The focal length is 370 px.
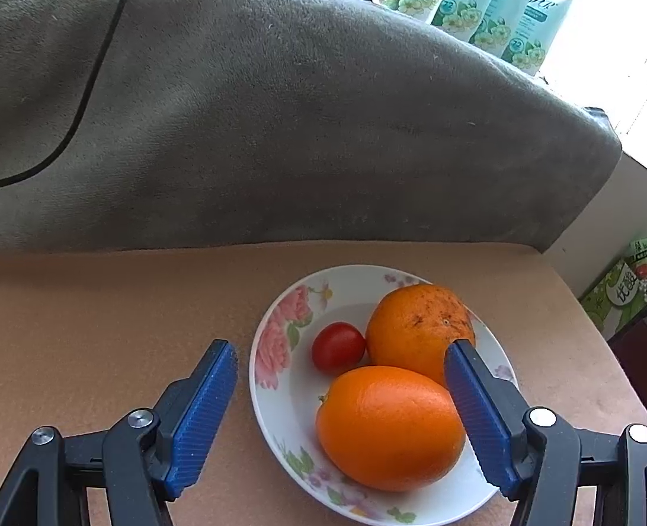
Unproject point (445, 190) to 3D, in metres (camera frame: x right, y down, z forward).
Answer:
(0.099, -0.059, 0.283)

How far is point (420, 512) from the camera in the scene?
0.492ft

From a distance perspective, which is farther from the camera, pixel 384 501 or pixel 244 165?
pixel 244 165

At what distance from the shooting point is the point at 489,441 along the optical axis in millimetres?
74

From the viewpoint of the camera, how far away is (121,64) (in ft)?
0.464

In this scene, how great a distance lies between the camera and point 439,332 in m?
0.196

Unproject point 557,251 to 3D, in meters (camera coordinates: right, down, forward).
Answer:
(0.349, -0.014, 0.465)

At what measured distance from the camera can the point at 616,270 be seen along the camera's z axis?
22.92 inches

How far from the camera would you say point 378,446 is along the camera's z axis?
0.145 m

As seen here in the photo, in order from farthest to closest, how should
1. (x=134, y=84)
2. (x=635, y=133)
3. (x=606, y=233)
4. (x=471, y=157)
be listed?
1. (x=635, y=133)
2. (x=606, y=233)
3. (x=471, y=157)
4. (x=134, y=84)

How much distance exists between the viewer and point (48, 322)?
0.586 feet

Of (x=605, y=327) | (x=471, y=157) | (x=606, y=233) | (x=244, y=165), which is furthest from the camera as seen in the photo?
(x=605, y=327)

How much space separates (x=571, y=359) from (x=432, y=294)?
0.705 ft

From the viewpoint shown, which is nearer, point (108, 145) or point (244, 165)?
point (108, 145)

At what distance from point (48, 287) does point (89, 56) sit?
0.149 meters

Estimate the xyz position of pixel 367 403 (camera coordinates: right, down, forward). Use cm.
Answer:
(1.9, 6.3, 15.5)

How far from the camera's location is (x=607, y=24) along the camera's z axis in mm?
918

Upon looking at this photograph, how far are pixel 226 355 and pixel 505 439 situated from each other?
8.2 cm

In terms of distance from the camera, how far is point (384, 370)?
0.560ft

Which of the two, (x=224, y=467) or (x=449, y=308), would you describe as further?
(x=449, y=308)

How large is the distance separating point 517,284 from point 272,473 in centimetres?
30.5

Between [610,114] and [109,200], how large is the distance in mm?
2060

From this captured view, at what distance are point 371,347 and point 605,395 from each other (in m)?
0.279
